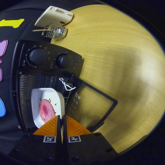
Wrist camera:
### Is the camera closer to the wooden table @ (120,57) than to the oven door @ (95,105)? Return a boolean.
true

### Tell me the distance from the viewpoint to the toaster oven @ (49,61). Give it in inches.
~5.8 inches

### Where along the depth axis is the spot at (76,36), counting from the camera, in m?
~0.253 metres

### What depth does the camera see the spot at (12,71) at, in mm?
~93 millimetres

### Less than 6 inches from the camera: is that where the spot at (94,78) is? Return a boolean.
false

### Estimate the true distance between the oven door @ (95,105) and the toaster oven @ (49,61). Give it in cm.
~17.7 centimetres

